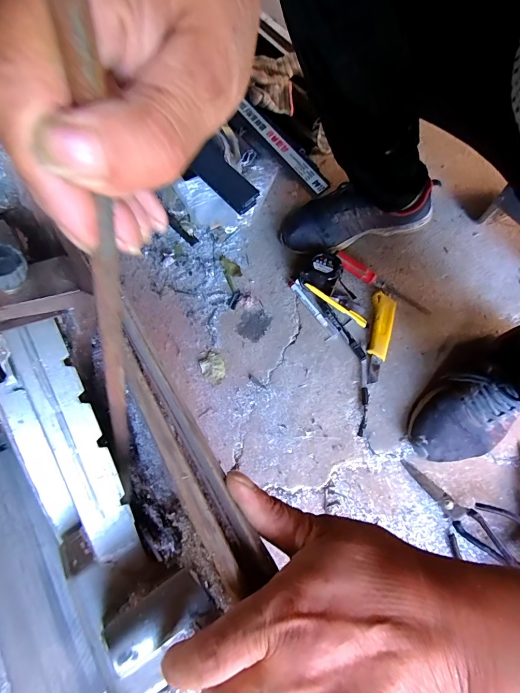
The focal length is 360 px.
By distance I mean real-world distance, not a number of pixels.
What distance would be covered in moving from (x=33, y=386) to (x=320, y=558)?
190 millimetres

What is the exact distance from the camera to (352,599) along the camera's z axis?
17.8cm

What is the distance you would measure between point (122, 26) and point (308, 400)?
540 millimetres

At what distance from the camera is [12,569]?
304mm

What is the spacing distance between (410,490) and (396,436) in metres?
0.082

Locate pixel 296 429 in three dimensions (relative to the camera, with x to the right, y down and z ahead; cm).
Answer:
(5.9, 13.4, 57.9)

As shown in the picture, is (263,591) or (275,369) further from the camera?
(275,369)

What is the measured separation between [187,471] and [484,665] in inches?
6.73

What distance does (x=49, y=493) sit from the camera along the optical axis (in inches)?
10.13

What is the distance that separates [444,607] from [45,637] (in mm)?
309

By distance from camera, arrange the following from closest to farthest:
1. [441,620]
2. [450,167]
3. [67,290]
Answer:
[441,620]
[67,290]
[450,167]

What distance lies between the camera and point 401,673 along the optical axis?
167mm

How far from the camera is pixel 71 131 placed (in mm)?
101

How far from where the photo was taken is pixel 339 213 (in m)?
0.631

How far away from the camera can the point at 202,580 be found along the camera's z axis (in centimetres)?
22.1

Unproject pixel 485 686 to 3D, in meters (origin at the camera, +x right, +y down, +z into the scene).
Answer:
(0.103, 0.156, 0.164)

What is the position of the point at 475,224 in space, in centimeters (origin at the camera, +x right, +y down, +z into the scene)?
(41.6, -23.5, 69.0)

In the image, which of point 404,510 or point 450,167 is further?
point 450,167

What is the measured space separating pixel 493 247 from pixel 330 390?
1.384 feet

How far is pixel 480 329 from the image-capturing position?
0.626 m

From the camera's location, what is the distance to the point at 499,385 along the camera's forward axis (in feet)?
1.627

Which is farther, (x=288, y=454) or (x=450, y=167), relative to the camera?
(x=450, y=167)

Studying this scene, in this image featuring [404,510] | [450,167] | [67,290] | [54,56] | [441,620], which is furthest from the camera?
[450,167]
